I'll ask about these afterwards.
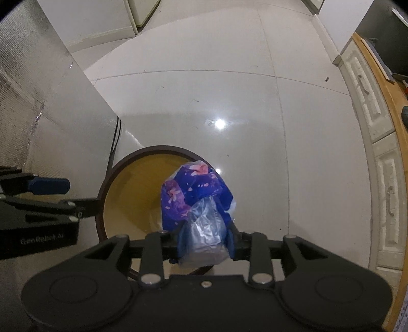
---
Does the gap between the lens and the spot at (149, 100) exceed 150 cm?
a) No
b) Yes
a)
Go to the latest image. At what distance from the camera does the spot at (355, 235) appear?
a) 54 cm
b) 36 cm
a)
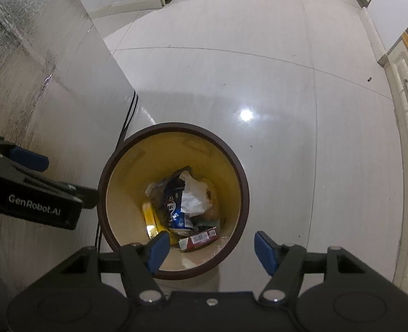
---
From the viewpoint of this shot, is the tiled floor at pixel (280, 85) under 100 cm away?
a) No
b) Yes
b)
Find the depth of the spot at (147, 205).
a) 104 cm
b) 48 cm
b)
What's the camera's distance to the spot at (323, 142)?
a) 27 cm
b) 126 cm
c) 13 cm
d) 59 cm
d)
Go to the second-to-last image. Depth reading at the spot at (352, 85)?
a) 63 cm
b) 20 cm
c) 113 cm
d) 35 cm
a)
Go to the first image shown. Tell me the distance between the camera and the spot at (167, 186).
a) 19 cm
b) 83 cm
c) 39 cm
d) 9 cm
a)
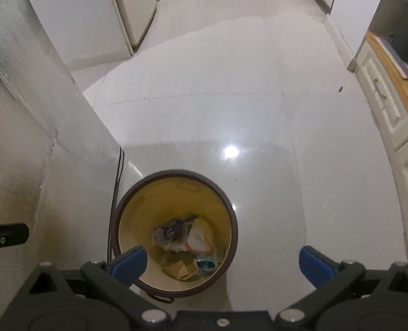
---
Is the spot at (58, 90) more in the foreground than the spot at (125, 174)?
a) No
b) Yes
b)
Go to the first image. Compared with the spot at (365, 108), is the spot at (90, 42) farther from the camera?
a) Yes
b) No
a)
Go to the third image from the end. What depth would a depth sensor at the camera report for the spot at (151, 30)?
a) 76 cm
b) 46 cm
a)
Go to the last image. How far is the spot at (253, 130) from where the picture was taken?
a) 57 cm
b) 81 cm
b)
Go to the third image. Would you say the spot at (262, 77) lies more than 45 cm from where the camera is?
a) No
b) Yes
b)
